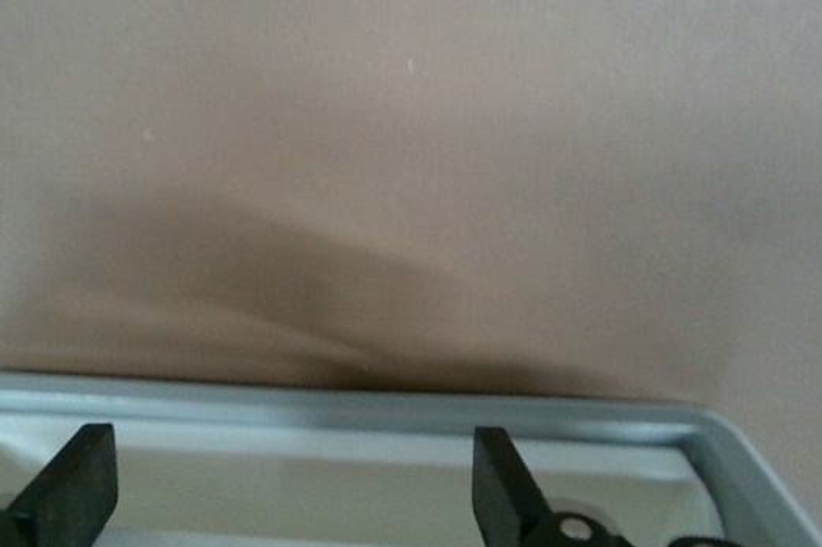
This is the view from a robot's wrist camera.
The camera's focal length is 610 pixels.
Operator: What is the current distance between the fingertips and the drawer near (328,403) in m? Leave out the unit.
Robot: 0.047
